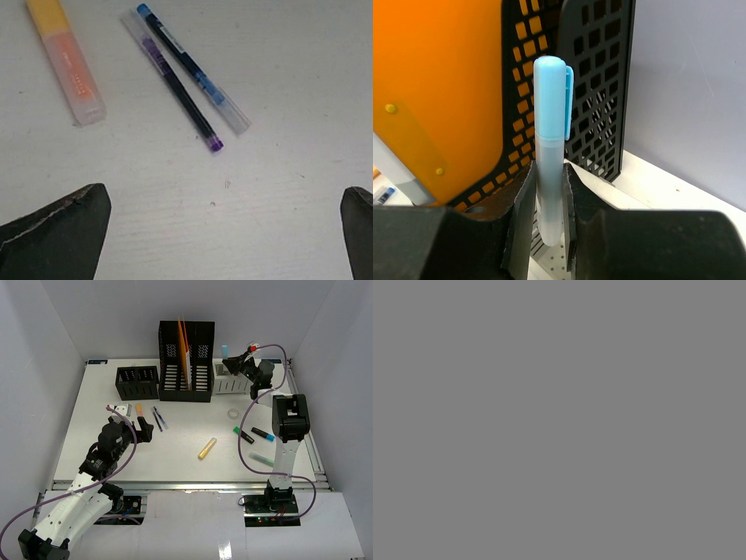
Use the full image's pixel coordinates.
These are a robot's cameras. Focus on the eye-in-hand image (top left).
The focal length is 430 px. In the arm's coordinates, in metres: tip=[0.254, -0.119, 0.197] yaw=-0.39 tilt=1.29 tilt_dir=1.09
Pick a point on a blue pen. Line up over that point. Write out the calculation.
Blue pen: pixel (185, 60)
Where the gripper would land: (161, 260)
Offset right in the picture ≈ 0.007 m
Offset up in the picture ≈ 0.163 m
Picture right, in the arm's axes = (cos(yaw), sin(yaw)) = (cos(-0.39), sin(-0.39)) = (0.925, -0.380)
Picture up, in the arm's axes = (-sin(yaw), cos(yaw)) = (0.380, 0.925)
Move = offset right · picture right + offset up · picture up = 0.007 · (0.925, -0.380) + 0.163 · (0.380, 0.925) = (0.068, 0.148) m
New position = tip + move = (0.254, -0.119) + (0.068, 0.148) = (0.322, 0.029) m
Distance to move = √(0.068² + 0.148²) = 0.163 m
Lined up before the move (within 0.02 m)? 0.163 ≥ 0.02, so no
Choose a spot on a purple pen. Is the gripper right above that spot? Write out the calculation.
Purple pen: pixel (176, 94)
Where the gripper would land: (161, 260)
Offset right in the picture ≈ 0.003 m
Offset up in the picture ≈ 0.133 m
Picture right, in the arm's axes = (cos(yaw), sin(yaw)) = (cos(-0.39), sin(-0.39)) = (0.925, -0.380)
Picture up, in the arm's axes = (-sin(yaw), cos(yaw)) = (0.380, 0.925)
Move = offset right · picture right + offset up · picture up = 0.003 · (0.925, -0.380) + 0.133 · (0.380, 0.925) = (0.053, 0.122) m
New position = tip + move = (0.254, -0.119) + (0.053, 0.122) = (0.307, 0.003) m
Distance to move = √(0.053² + 0.122²) = 0.133 m
Lined up (within 0.02 m)? 0.133 ≥ 0.02, so no
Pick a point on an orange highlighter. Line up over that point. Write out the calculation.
Orange highlighter: pixel (65, 67)
Where the gripper would land: (161, 260)
Offset right in the picture ≈ -0.084 m
Offset up in the picture ≈ 0.138 m
Picture right, in the arm's axes = (cos(yaw), sin(yaw)) = (cos(-0.39), sin(-0.39)) = (0.925, -0.380)
Picture up, in the arm's axes = (-sin(yaw), cos(yaw)) = (0.380, 0.925)
Move = offset right · picture right + offset up · picture up = -0.084 · (0.925, -0.380) + 0.138 · (0.380, 0.925) = (-0.025, 0.160) m
New position = tip + move = (0.254, -0.119) + (-0.025, 0.160) = (0.229, 0.041) m
Distance to move = √((-0.025)² + 0.160²) = 0.162 m
Lined up before the move (within 0.02 m)? 0.162 ≥ 0.02, so no
